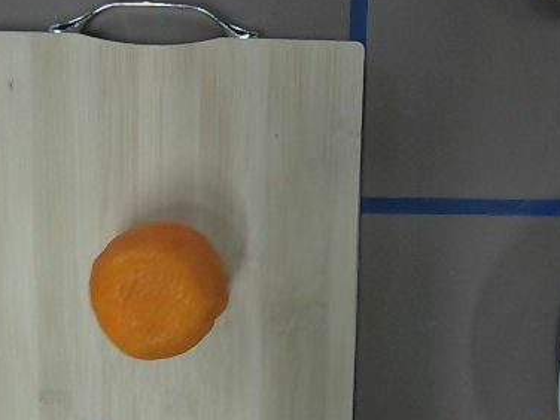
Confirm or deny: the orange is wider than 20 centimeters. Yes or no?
No
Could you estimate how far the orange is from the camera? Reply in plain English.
The orange has a depth from the camera of 34.7 centimeters.
